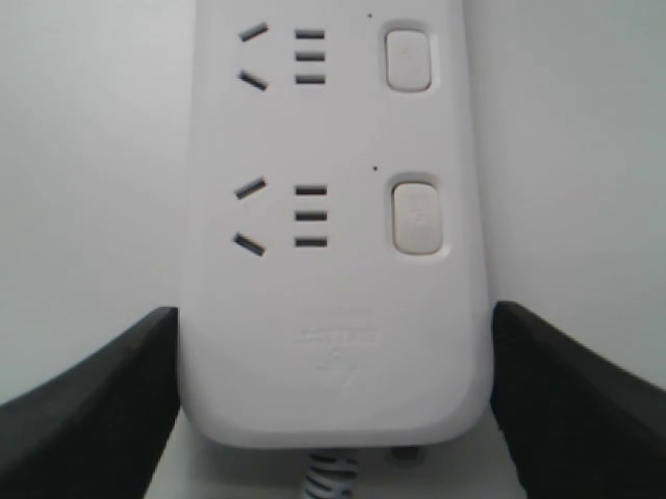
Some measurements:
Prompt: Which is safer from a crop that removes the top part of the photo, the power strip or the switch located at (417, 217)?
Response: the power strip

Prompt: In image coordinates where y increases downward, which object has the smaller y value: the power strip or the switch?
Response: the switch

